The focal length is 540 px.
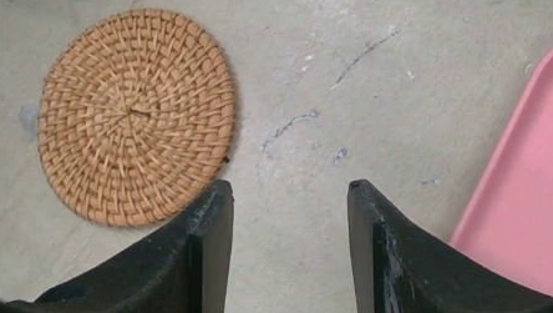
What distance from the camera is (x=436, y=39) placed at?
21.6 centimetres

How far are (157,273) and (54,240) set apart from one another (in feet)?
0.609

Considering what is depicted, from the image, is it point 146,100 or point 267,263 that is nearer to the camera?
point 267,263

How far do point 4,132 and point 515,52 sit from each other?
23.5 cm

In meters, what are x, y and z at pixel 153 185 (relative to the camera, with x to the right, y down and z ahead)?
(-0.052, 0.012, 0.232)

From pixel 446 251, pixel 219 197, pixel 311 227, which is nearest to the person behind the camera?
pixel 446 251

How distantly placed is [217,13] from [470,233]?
0.471ft

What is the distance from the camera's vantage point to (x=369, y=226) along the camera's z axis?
0.109 metres

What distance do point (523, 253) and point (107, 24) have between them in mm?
203

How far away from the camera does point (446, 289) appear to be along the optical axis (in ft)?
0.248

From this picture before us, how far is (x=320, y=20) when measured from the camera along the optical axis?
0.231 metres

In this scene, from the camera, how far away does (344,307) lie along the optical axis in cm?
21.0

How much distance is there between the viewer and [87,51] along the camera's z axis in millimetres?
254

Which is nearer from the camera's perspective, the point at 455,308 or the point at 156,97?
the point at 455,308

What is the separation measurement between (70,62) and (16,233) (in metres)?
0.083

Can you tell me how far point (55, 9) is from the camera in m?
0.269

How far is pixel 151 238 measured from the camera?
0.102 m

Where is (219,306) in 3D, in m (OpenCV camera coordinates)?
(-0.013, 0.033, 0.123)

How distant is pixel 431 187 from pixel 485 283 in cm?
13.4

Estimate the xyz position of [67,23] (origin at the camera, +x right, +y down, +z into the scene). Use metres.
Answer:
(-0.102, -0.065, 0.266)

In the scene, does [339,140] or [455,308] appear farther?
[339,140]

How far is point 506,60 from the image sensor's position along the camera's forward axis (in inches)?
8.17

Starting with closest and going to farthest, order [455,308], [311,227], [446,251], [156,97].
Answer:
[455,308]
[446,251]
[311,227]
[156,97]
